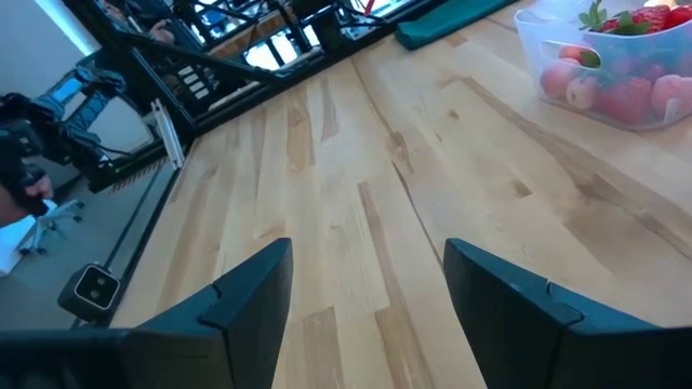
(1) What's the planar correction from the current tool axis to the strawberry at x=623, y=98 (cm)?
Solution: 19.8 cm right; 3.1 cm up
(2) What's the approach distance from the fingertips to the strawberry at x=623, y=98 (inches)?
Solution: around 6.9 in
